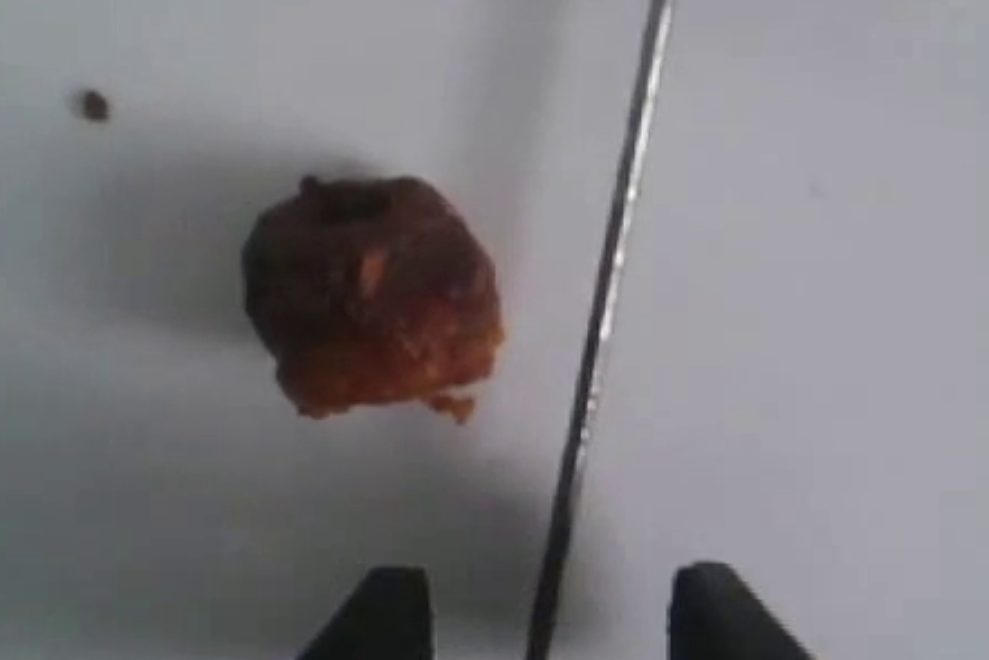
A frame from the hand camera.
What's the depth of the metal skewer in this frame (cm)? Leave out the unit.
13.2
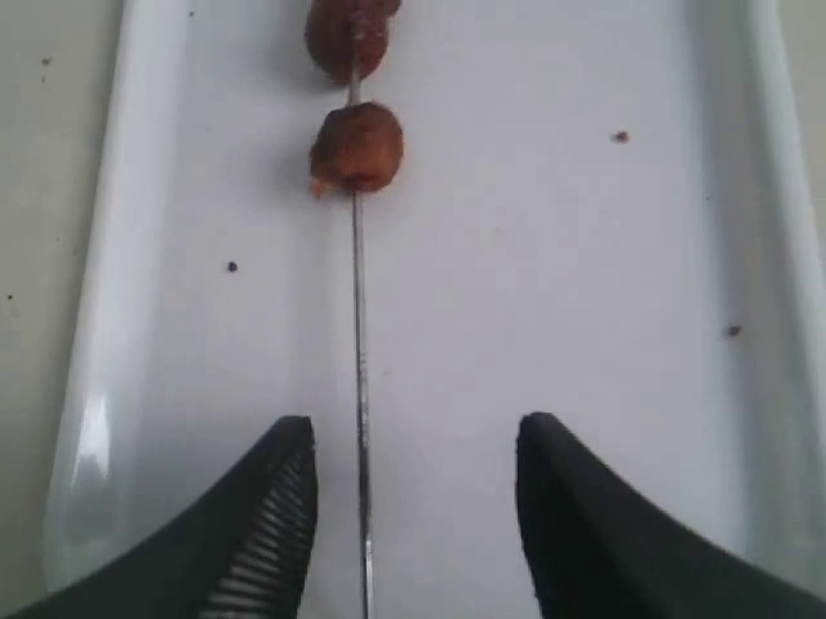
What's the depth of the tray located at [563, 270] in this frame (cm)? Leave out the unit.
16.6
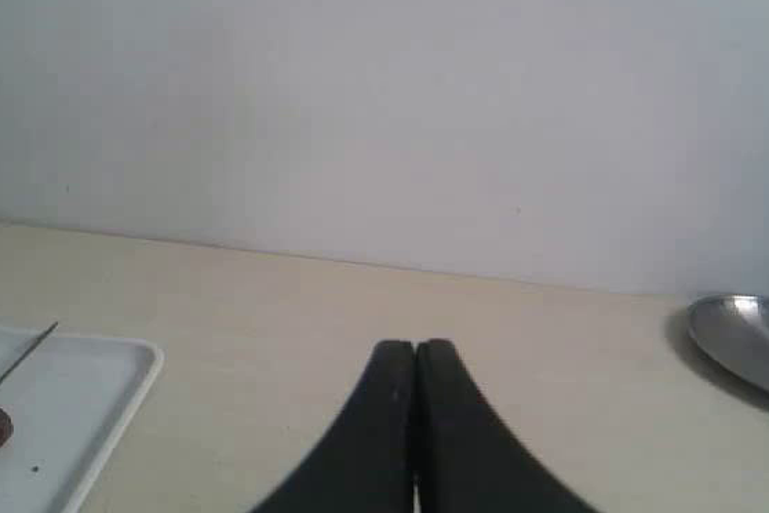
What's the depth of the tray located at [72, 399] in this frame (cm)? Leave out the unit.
44.8
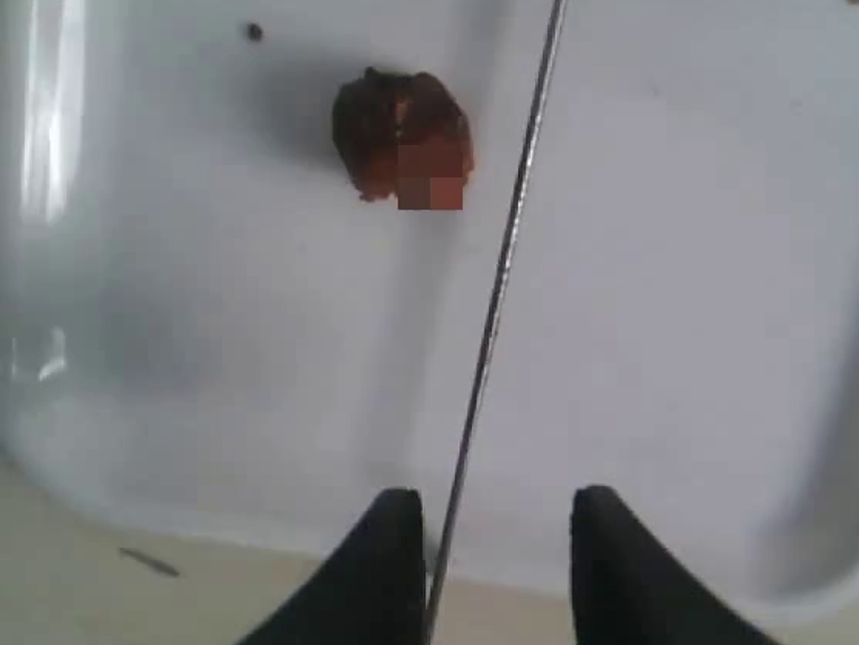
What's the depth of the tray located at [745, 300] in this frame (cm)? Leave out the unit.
16.0
